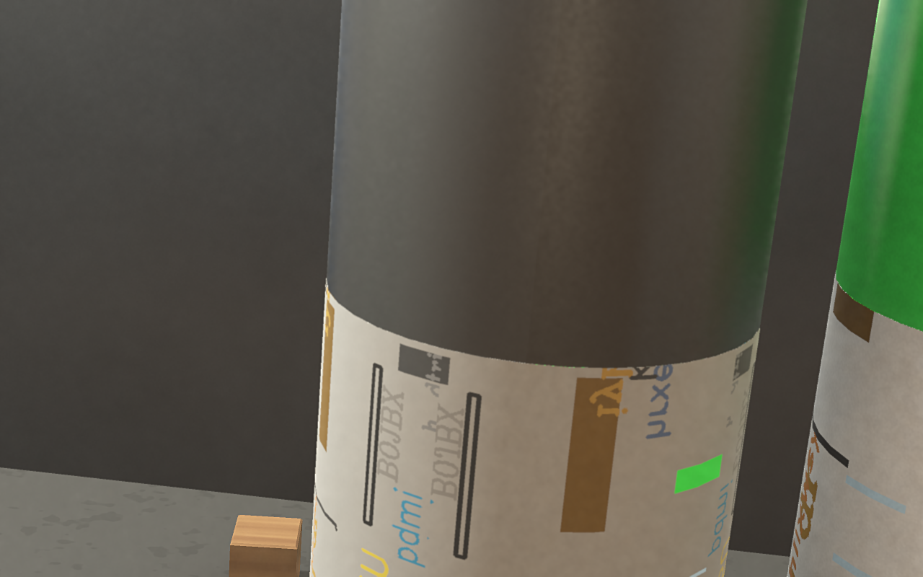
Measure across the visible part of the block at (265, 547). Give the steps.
Physical size: about 2.2 cm
Endpoints: (230, 545), (300, 549)
Size in the image = sqrt((300 - 230)^2 + (549 - 545)^2) = 70 px
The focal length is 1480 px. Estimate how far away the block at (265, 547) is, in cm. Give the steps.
Distance = focal length * physical size / size in the image = 1480 * 2.2 / 70 = 46.5 cm
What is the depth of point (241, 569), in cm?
47.6
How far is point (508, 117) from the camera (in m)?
0.249
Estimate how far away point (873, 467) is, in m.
0.311
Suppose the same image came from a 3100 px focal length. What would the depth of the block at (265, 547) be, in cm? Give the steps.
Distance = focal length * physical size / size in the image = 3100 * 2.2 / 70 = 97.4 cm
